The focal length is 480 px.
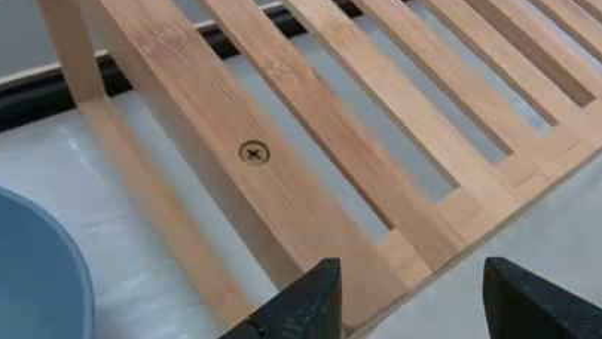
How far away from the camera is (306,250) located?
0.395 ft

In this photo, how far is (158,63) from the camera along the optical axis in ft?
0.492

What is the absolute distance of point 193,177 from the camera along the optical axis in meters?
0.337

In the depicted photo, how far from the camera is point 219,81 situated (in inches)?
5.84

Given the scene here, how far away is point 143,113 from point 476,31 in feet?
0.829

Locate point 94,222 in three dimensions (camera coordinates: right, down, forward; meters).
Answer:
(-0.122, 0.032, 0.305)

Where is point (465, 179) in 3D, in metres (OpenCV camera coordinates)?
(0.050, 0.003, 0.140)

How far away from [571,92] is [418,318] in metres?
0.176

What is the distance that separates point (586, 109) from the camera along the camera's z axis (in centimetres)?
16.9

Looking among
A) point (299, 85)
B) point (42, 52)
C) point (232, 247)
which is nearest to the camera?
point (299, 85)

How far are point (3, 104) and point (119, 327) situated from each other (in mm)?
162

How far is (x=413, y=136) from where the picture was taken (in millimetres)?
148

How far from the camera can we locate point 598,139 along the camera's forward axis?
0.527ft

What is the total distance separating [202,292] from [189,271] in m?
0.015

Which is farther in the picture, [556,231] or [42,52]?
[42,52]

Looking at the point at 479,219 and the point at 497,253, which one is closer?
the point at 479,219

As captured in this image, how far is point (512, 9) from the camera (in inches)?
7.79

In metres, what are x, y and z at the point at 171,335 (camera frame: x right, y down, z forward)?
(-0.070, 0.092, 0.272)

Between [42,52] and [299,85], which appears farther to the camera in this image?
[42,52]

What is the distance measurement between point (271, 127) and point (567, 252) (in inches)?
11.79

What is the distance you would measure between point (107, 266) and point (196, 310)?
0.186 ft

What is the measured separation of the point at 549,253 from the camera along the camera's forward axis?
338 mm

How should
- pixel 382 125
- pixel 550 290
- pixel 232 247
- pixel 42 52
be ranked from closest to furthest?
pixel 550 290 → pixel 232 247 → pixel 382 125 → pixel 42 52
